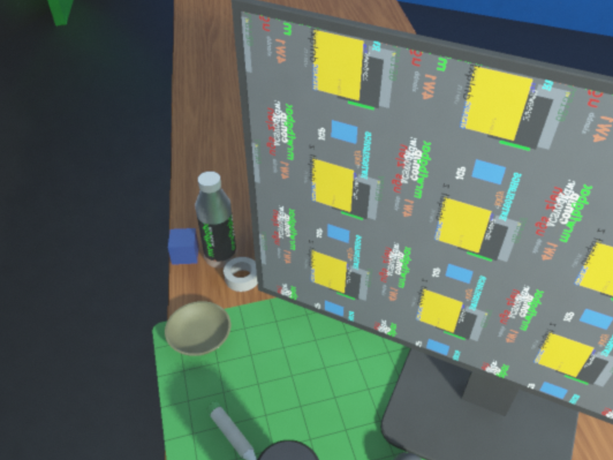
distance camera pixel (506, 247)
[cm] About 52.7 centimeters from the camera.
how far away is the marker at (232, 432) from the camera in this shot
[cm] 69.4 centimeters.
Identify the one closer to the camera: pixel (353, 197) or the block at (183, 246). That's pixel (353, 197).
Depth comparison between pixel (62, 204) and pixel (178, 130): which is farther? Pixel (62, 204) is farther.
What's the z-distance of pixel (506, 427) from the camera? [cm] Pixel (506, 427) sits about 70.6 centimeters away.
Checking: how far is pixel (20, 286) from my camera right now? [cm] Roughly 191.4 centimeters from the viewpoint.
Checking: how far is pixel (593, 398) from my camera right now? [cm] Maybe 60.8 centimeters.
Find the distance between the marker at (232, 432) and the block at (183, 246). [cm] 30.1 centimeters
